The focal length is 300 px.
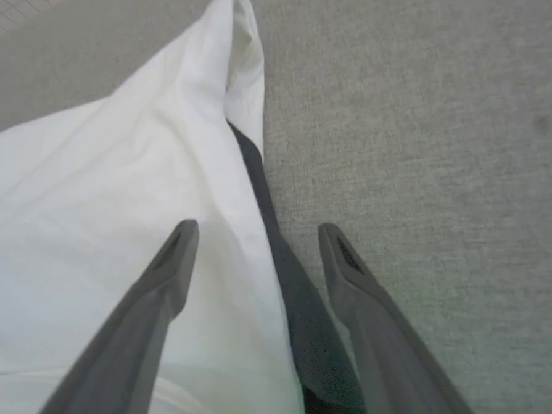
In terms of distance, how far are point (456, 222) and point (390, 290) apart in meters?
0.032

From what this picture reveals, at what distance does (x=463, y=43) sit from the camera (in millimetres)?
127

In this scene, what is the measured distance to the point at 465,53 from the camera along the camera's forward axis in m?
0.126

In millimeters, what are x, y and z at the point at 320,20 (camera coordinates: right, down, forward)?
(22, -94, 153)

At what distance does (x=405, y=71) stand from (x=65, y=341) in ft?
0.643

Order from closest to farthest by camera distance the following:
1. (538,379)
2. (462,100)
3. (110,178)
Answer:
(538,379), (462,100), (110,178)

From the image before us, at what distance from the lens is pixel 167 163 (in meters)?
0.139

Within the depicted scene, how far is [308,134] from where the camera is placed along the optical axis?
13.6 centimetres

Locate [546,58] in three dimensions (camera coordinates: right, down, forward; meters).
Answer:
(0.100, -0.055, 0.116)

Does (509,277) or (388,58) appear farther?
(388,58)

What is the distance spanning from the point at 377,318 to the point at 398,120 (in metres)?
0.084

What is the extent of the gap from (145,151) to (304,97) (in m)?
0.081

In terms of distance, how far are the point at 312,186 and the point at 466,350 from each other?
7.5cm

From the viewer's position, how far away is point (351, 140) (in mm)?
129

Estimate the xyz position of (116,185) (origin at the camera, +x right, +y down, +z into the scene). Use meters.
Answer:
(-0.080, -0.011, 0.145)

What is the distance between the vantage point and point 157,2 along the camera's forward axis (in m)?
0.207

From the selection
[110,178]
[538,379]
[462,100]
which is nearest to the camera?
[538,379]

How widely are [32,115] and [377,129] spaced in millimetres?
246

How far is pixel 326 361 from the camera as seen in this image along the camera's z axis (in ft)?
0.353

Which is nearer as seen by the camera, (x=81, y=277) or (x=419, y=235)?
(x=419, y=235)

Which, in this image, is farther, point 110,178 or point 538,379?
point 110,178

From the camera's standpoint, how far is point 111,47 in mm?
207

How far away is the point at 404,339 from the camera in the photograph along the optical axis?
67 mm
